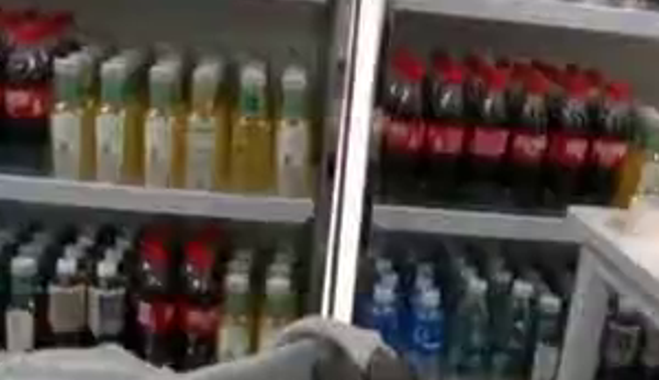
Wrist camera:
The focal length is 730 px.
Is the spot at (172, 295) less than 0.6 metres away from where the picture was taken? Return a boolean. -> false
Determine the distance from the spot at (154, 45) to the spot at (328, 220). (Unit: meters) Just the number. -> 0.61
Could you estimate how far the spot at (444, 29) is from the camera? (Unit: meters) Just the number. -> 1.44
